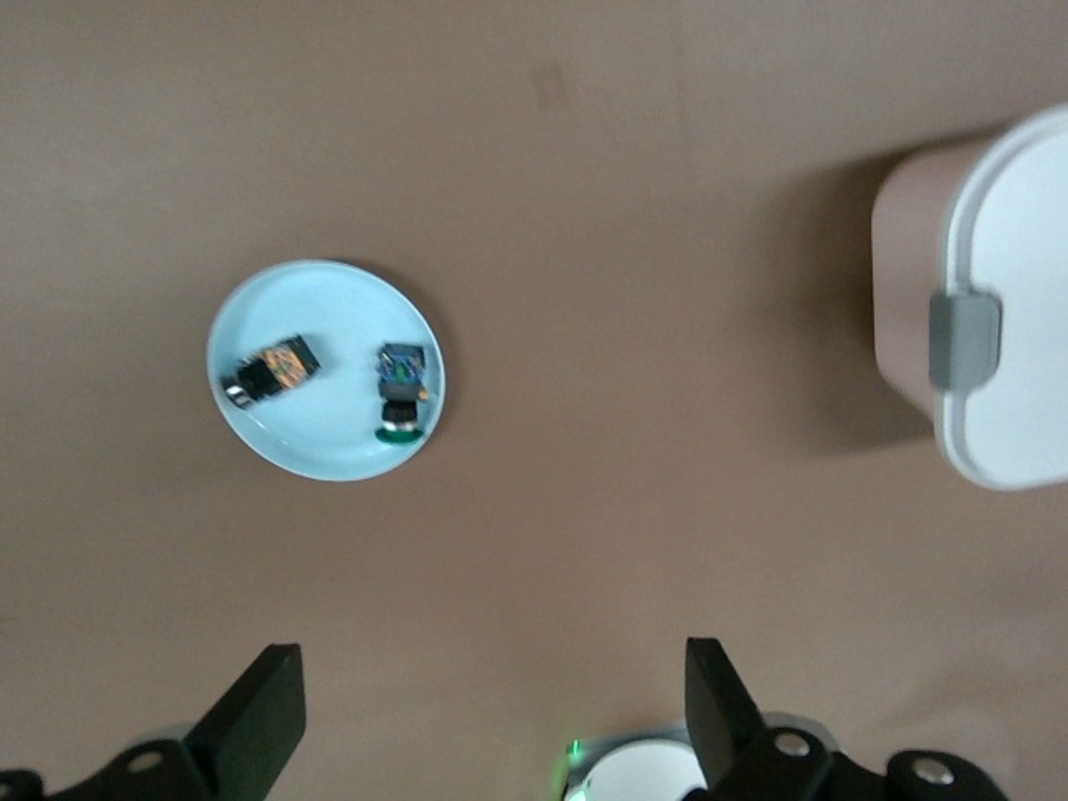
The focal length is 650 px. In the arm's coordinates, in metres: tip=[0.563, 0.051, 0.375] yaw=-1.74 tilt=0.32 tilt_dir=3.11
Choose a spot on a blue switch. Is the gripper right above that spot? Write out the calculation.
Blue switch: pixel (399, 386)
Going straight down, the gripper lands at: (502, 297)
Gap right in the picture ≈ -0.084 m
Gap up in the picture ≈ -0.061 m
Picture right, in the arm's axes = (cos(yaw), sin(yaw)) = (cos(-1.74), sin(-1.74)) = (-0.168, -0.986)
Picture up, in the arm's axes = (-sin(yaw), cos(yaw)) = (0.986, -0.168)
Move = gap right × picture right + gap up × picture up = -0.084 × (-0.168, -0.986) + (-0.061) × (0.986, -0.168) = (-0.046, 0.093) m
Target = tip + move = (0.563, 0.051) + (-0.046, 0.093) = (0.517, 0.144) m
Distance to move = √((-0.046)² + 0.093²) = 0.104 m
Lined up (within 0.02 m)? 0.104 ≥ 0.02, so no
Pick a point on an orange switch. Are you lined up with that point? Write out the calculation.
Orange switch: pixel (272, 372)
Going straight down, the gripper lands at: (502, 297)
Gap right in the picture ≈ -0.183 m
Gap up in the picture ≈ -0.047 m
Picture right, in the arm's axes = (cos(yaw), sin(yaw)) = (cos(-1.74), sin(-1.74)) = (-0.168, -0.986)
Picture up, in the arm's axes = (-sin(yaw), cos(yaw)) = (0.986, -0.168)
Move = gap right × picture right + gap up × picture up = -0.183 × (-0.168, -0.986) + (-0.047) × (0.986, -0.168) = (-0.016, 0.188) m
Target = tip + move = (0.563, 0.051) + (-0.016, 0.188) = (0.547, 0.239) m
Distance to move = √((-0.016)² + 0.188²) = 0.189 m
Lined up (within 0.02 m)? 0.189 ≥ 0.02, so no
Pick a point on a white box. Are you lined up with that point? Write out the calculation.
White box: pixel (1012, 317)
Going straight down, the gripper lands at: (502, 297)
Gap right in the picture ≈ 0.305 m
Gap up in the picture ≈ 0.016 m, after correcting for the viewing angle (in raw pixels, the point is below the landing spot)
Picture right, in the arm's axes = (cos(yaw), sin(yaw)) = (cos(-1.74), sin(-1.74)) = (-0.168, -0.986)
Picture up, in the arm's axes = (-sin(yaw), cos(yaw)) = (0.986, -0.168)
Move = gap right × picture right + gap up × picture up = 0.305 × (-0.168, -0.986) + 0.016 × (0.986, -0.168) = (-0.035, -0.303) m
Target = tip + move = (0.563, 0.051) + (-0.035, -0.303) = (0.528, -0.252) m
Distance to move = √((-0.035)² + (-0.303)²) = 0.305 m
Lined up (within 0.02 m)? 0.305 ≥ 0.02, so no
